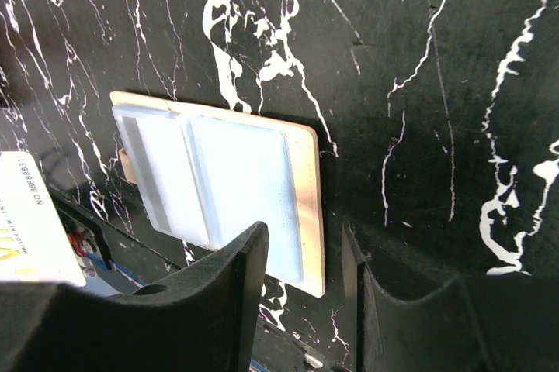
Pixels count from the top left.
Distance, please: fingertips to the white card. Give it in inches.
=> about 5.7 inches
